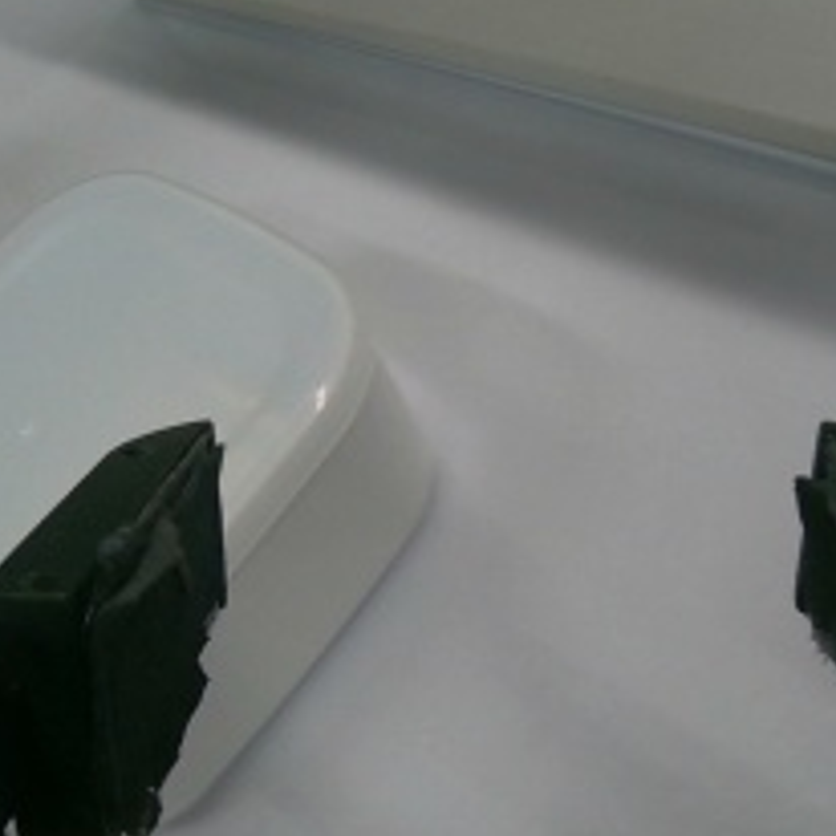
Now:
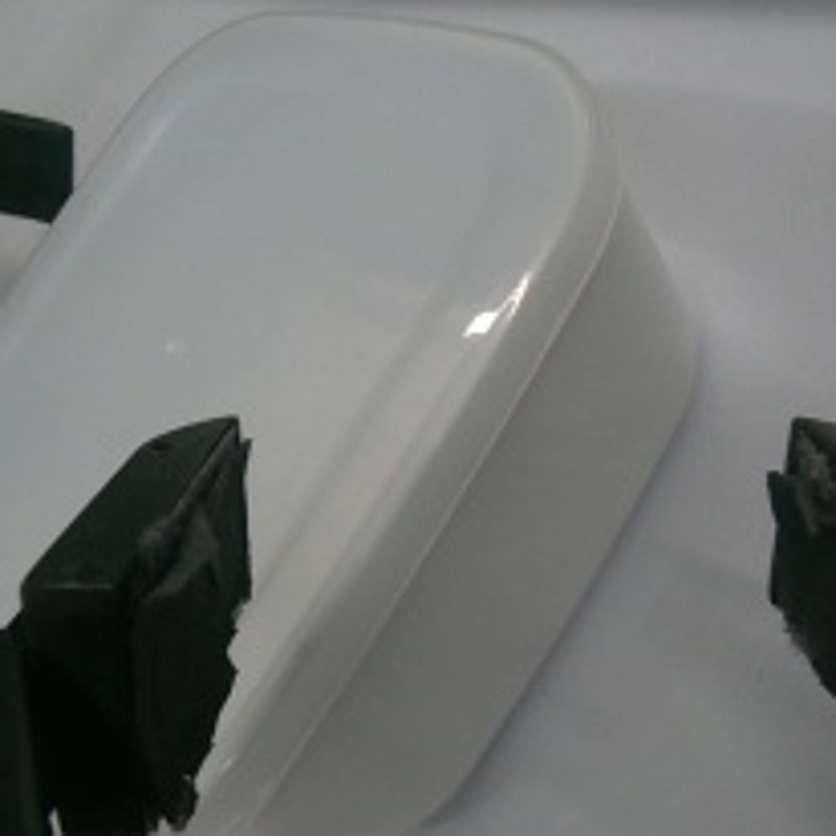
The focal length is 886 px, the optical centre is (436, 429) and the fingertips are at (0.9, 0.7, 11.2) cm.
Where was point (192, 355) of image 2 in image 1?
[44, 438]
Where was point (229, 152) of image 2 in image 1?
[86, 287]
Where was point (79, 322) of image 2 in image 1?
out of view
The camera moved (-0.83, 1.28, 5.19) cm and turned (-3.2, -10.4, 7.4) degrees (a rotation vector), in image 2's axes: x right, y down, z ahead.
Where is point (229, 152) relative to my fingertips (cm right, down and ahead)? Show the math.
Same point in image 1: (86, 287)
Lens distortion: small
Without the rotation = (86, 287) rotated by (3.2, 10.4, -7.4) degrees = (241, 279)
Shift in y = 279 − 152 = 127 px
Pixels from centre = 279 − 429 = -150 px
Depth = (focal length × move down − pixels from centre × move ahead) / shift = (886 × 1.28 − (-150) × 5.19) / 127 = (1134.08 − (-778.5)) / 127 = 1912.58 / 127 = 15.1 cm
Right of the camera = (x − centre x) × depth / focal length = (229 − 436) × 15.1 / 886 = -3.5 cm
Down from the camera = (y − centre y) × depth / focal length = (152 − 429) × 15.1 / 886 = -4.7 cm
From the fingertips = (right, down, depth) − fingertips = (-3.5, -4.7, 15.1) − (0.9, 0.7, 11.2) = (-4.4, -5.4, 3.9) cm
If I closed now, would that point be between the fingertips? no
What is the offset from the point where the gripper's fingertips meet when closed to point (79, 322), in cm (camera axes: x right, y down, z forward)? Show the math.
Same point in image 1: out of view, so can't triangulate
Depth by eye ≈ 15.6 cm
Right of the camera = (x − centre x) × depth / focal length = (79 − 436) × 15.6 / 886 = -6.3 cm
Down from the camera = (y − centre y) × depth / focal length = (322 − 429) × 15.6 / 886 = -1.9 cm
From the fingertips = (right, down, depth) − fingertips = (-6.3, -1.9, 15.6) − (0.9, 0.7, 11.2) = (-7.2, -2.6, 4.4) cm
If I closed now, would that point be between the fingertips? no
